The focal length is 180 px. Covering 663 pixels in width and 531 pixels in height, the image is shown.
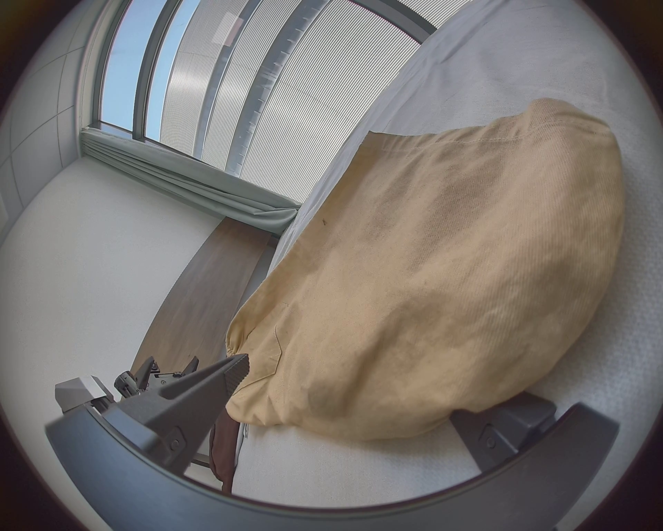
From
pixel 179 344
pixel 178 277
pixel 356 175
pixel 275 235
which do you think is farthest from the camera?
pixel 275 235

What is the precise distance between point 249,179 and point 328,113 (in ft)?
2.206

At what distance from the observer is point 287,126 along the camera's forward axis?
86.9 centimetres

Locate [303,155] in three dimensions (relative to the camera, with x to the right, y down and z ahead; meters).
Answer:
(-0.163, -0.686, 0.998)

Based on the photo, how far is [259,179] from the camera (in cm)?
110.6

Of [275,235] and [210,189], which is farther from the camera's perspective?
[275,235]

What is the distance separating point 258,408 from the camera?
174mm

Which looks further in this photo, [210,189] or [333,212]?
[210,189]

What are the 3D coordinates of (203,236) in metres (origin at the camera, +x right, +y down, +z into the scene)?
(-0.872, -0.205, 1.069)

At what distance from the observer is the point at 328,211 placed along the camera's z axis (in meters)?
0.237

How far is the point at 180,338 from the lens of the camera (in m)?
0.684

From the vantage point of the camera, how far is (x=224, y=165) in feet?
3.386

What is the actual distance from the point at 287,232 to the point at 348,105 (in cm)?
83.6

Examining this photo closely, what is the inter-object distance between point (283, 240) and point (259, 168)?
53.2cm

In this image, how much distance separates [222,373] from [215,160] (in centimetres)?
144.0

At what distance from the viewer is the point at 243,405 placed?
18.7cm

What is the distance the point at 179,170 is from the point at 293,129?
2.686 feet

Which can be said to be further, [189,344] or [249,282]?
[249,282]

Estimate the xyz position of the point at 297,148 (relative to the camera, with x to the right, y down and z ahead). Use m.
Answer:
(-0.195, -0.722, 0.965)

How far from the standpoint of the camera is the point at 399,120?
22.1 cm

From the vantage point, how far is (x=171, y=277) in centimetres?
82.8

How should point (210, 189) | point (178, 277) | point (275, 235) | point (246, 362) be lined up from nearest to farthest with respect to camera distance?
point (246, 362) < point (178, 277) < point (210, 189) < point (275, 235)

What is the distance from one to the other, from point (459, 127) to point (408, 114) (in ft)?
0.491
